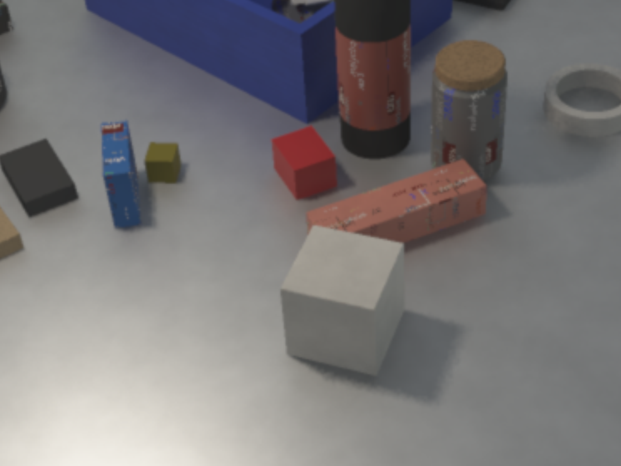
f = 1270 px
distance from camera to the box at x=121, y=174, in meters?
about 1.27 m
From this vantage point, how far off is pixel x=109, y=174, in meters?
about 1.26 m
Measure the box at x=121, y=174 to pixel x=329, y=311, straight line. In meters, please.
about 0.29 m
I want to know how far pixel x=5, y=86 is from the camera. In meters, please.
about 1.48 m
